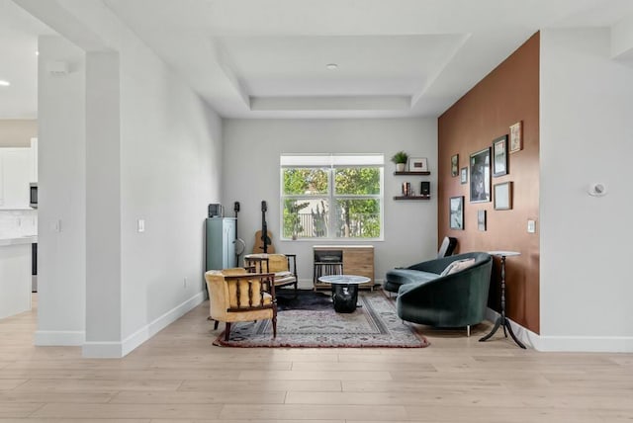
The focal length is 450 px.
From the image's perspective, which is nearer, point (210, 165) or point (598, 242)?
point (598, 242)

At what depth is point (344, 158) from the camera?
7.73 metres

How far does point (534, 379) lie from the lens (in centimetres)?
328

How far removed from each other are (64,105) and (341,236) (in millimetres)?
4770

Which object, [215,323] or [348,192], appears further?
[348,192]

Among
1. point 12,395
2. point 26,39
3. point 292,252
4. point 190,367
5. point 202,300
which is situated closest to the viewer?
point 12,395

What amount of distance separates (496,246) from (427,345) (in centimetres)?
155

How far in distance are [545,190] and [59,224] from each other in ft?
14.5

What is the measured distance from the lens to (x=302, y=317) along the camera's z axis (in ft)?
17.2

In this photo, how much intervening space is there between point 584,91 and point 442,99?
251 cm

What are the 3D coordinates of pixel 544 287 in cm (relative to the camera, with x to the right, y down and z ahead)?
(200, 67, 393)

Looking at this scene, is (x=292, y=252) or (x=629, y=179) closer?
(x=629, y=179)

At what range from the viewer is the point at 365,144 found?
764 centimetres

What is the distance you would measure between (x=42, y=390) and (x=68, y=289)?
1.29 metres

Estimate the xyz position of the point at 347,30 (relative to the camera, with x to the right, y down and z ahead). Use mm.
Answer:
(275, -1603, 3953)

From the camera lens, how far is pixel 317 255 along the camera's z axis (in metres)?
7.26

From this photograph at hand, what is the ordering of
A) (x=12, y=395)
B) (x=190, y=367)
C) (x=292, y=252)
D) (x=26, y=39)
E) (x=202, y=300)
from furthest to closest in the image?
(x=292, y=252) → (x=202, y=300) → (x=26, y=39) → (x=190, y=367) → (x=12, y=395)

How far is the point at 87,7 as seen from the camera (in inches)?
128

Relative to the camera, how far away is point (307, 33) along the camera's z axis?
4.02 meters

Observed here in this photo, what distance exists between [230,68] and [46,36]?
6.41ft

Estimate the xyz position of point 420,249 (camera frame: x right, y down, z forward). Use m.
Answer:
(1.77, 0.65, 7.61)

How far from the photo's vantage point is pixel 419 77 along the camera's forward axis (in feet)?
19.6

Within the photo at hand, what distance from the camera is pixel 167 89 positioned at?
4902mm
